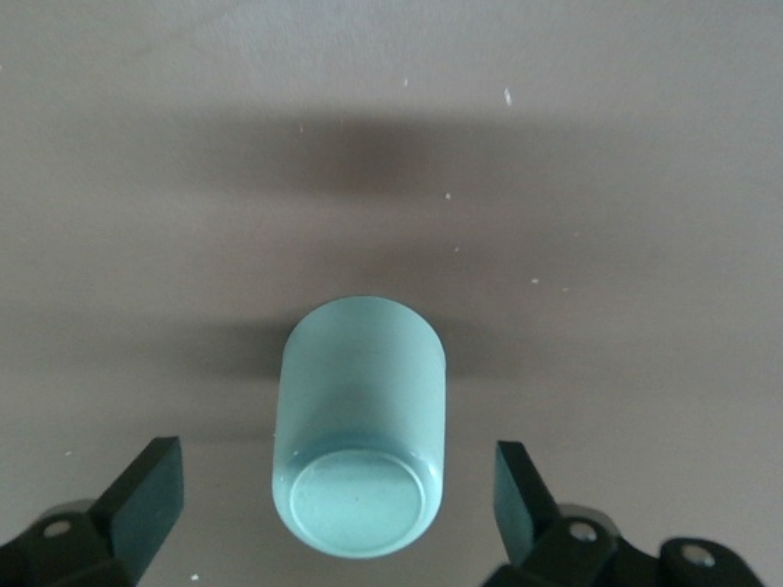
Aligning the fingers with the pale mint green cup, as seen in the wrist camera, takes a vertical move of 0.5 inches up.
Projected onto the approach axis, the distance from the fingertips to the pale mint green cup comes to 0.9 inches.
The lateral offset of the pale mint green cup from the gripper fingertips is 0.2 inches to the right.
